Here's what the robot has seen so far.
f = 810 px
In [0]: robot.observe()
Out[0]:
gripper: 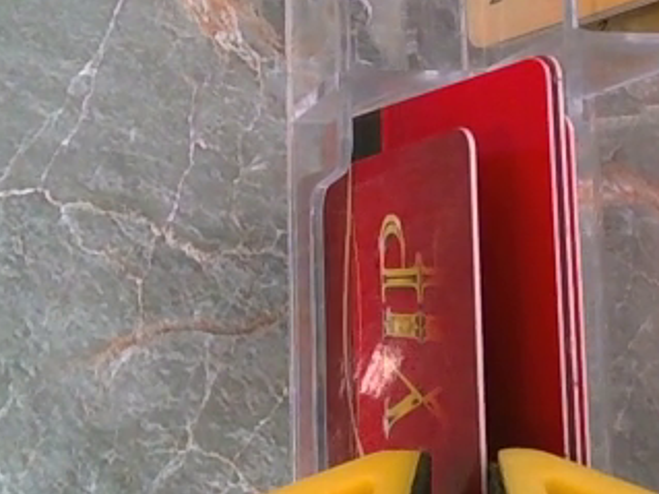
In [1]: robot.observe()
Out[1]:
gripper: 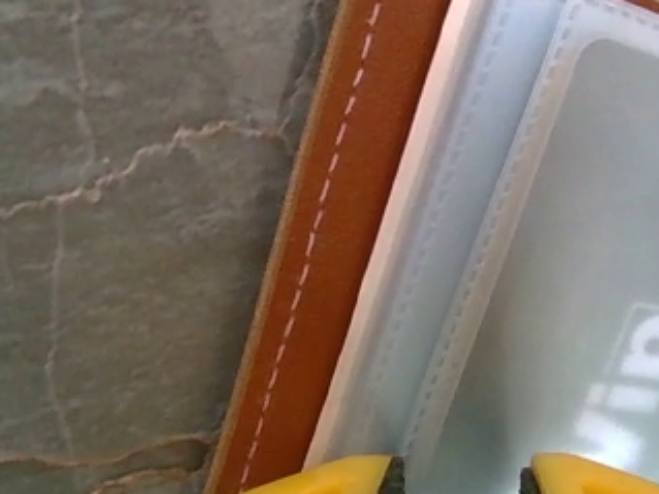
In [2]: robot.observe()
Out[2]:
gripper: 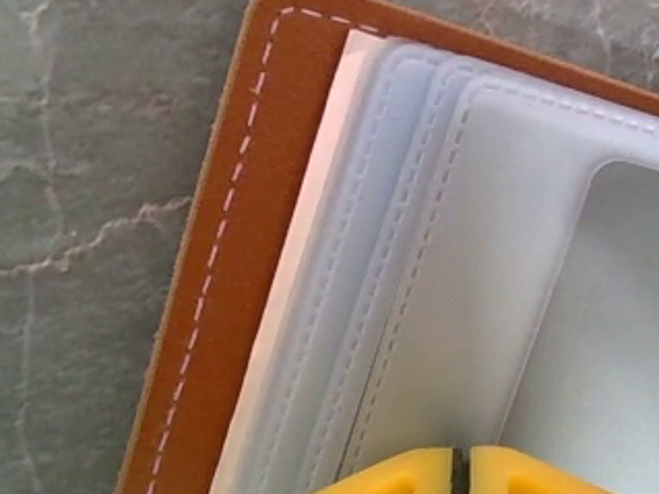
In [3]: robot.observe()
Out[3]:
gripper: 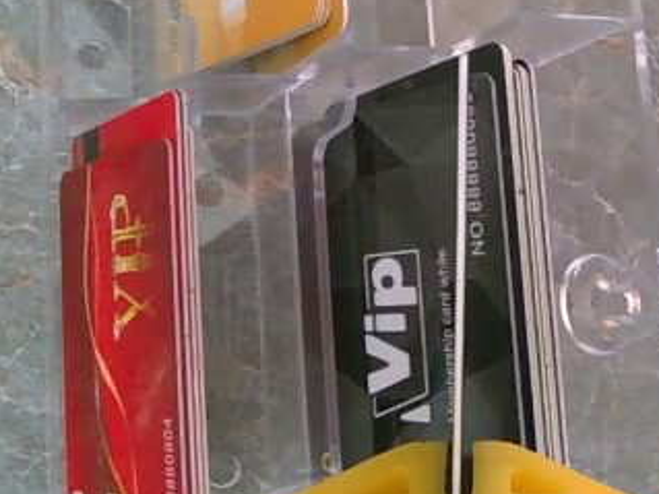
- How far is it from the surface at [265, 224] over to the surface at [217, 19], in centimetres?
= 5.9
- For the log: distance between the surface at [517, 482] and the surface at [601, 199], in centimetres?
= 17.5
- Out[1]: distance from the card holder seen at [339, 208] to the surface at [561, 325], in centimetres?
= 3.1
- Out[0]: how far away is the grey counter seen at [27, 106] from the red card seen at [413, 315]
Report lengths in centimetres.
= 7.6
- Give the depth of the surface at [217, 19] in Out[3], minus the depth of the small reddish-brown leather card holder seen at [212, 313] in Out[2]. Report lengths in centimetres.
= 8.2
